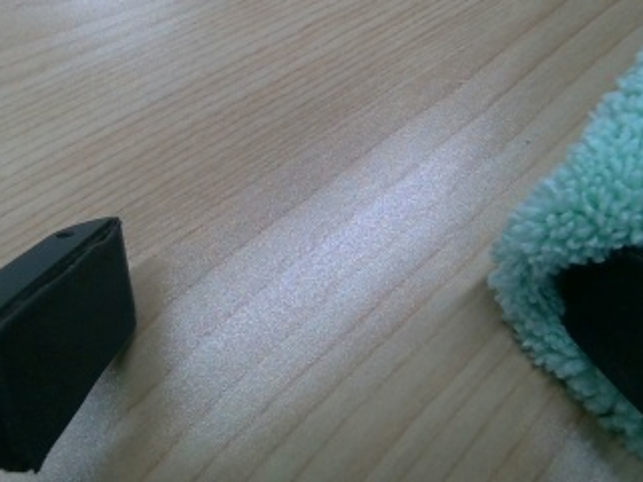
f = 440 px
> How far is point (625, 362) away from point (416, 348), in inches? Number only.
1.5
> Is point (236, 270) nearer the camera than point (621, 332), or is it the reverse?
point (621, 332)
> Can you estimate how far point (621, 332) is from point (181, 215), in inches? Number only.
3.6
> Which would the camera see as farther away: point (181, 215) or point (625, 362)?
point (181, 215)
